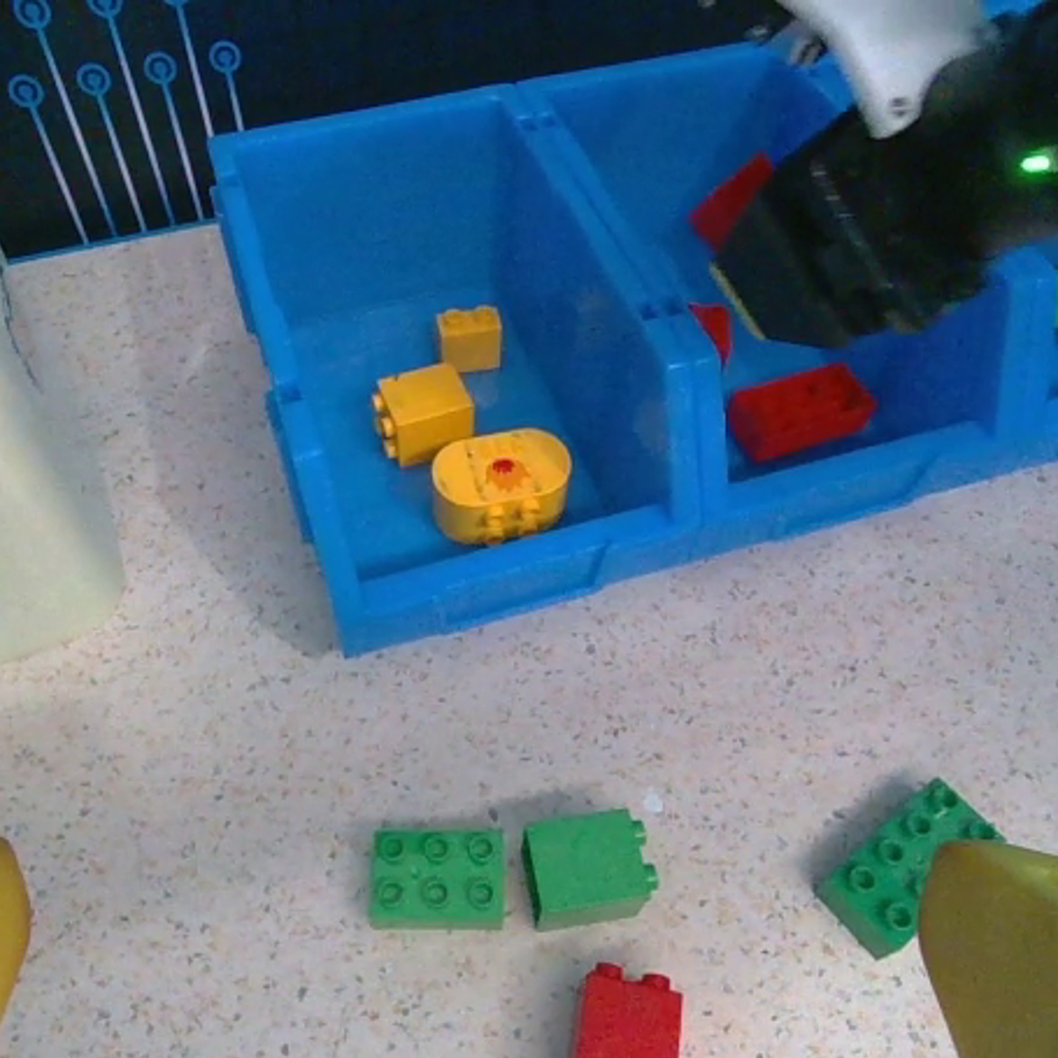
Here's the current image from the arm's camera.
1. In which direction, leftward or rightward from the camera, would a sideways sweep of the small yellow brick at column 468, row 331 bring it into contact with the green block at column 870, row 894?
rightward
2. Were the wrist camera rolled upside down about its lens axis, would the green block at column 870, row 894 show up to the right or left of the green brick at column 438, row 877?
left
